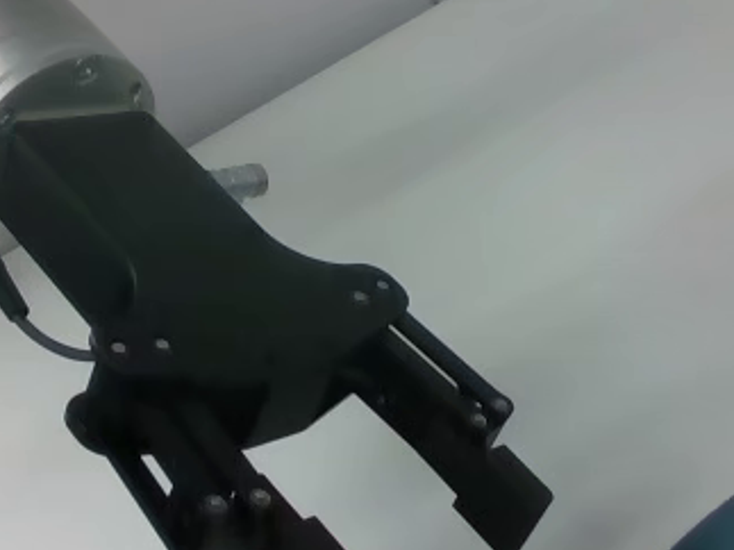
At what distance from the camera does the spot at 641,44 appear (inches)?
26.0 inches
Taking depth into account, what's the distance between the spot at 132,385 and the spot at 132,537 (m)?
0.227 metres
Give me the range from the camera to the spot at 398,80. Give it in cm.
75.0 centimetres
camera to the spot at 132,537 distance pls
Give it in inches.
20.2 inches
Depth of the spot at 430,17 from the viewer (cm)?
80.3 centimetres
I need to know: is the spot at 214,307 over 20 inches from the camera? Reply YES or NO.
NO
